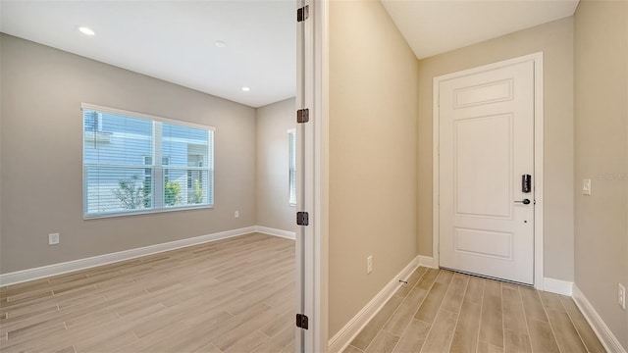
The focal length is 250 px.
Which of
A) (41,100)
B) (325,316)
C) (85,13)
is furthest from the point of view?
(41,100)

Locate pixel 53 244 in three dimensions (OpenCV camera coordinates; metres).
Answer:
(-3.12, 0.82, 2.94)

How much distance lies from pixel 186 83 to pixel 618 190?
16.6 feet

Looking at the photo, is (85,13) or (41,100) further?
(41,100)

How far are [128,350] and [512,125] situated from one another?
3.97 metres

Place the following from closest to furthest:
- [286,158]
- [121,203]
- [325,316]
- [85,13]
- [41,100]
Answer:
[325,316] → [85,13] → [41,100] → [121,203] → [286,158]

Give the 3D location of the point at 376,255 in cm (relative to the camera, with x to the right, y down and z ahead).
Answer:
(55, 70, 216)

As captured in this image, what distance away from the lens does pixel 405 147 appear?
9.34 ft

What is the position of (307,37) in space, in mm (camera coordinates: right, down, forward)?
(-39, -845, 1492)

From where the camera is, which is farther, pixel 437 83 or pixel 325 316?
pixel 437 83

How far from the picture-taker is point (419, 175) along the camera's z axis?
10.6 ft

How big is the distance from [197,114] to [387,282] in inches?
161

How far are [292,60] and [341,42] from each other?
72.5 inches

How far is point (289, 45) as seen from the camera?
2.97 meters

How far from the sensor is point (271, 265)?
333 cm

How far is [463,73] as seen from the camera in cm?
294

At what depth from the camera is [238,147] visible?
5.12 meters

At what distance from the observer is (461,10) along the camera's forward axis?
2.34 meters

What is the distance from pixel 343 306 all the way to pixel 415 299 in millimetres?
1000

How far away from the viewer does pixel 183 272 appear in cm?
306

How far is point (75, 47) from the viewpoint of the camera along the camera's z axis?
9.64ft

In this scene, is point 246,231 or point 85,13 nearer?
point 85,13

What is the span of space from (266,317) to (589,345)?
2.33 metres
